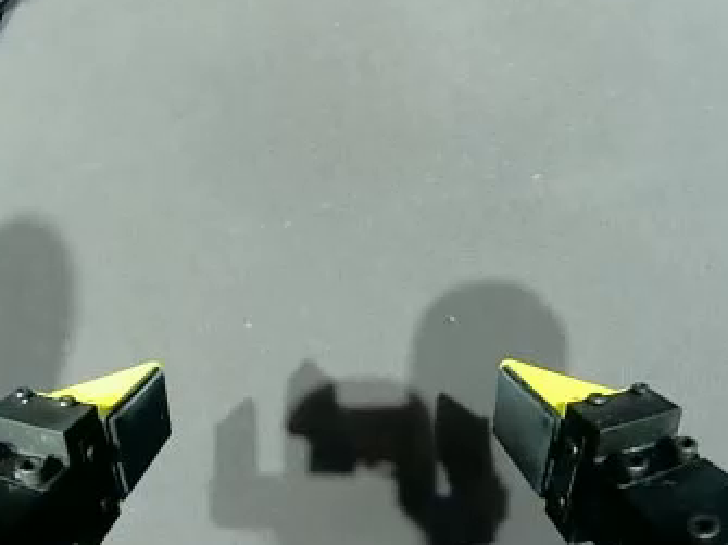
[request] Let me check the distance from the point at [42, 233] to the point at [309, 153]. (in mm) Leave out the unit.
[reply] 188
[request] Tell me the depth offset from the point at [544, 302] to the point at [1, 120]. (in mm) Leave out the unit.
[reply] 71
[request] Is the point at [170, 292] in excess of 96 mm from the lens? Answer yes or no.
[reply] Yes.
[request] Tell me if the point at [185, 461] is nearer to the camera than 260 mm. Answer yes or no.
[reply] Yes.
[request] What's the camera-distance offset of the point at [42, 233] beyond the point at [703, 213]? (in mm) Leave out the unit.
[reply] 38
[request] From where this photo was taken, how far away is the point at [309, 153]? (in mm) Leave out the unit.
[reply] 247
